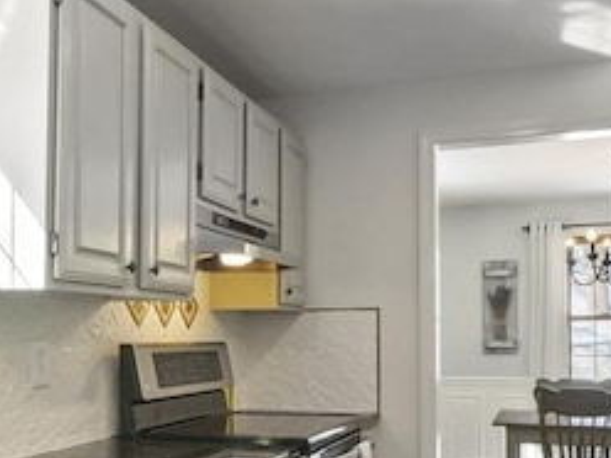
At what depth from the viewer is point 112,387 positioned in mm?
2607

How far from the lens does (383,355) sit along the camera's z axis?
3.48 m

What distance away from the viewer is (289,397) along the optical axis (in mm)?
3568

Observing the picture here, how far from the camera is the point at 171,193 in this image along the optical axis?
2.39 meters

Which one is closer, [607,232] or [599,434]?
[599,434]

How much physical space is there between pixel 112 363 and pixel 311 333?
118 centimetres

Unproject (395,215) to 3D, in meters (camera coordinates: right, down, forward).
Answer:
(0.39, -0.05, 3.54)

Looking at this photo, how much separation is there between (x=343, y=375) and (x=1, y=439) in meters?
1.79

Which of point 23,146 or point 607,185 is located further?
point 607,185

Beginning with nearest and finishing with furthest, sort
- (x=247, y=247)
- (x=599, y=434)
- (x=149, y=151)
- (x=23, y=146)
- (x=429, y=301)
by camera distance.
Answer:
(x=23, y=146) → (x=149, y=151) → (x=247, y=247) → (x=429, y=301) → (x=599, y=434)

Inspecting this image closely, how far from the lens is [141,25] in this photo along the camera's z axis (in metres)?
2.28

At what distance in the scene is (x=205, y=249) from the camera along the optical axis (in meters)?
2.62

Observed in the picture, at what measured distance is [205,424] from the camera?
290cm

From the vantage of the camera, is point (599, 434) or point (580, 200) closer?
point (599, 434)

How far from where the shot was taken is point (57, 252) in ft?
6.00

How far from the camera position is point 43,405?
223 centimetres

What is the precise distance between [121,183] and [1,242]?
0.40 metres

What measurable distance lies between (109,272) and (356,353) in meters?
1.70

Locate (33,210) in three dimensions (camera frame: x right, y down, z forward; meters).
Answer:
(-0.63, -0.04, 1.82)

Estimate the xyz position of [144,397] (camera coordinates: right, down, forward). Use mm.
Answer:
(-558, 583, 2634)

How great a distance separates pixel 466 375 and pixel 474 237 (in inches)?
46.7

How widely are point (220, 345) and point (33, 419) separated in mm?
1251

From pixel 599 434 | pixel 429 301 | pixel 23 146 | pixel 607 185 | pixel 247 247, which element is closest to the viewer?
pixel 23 146
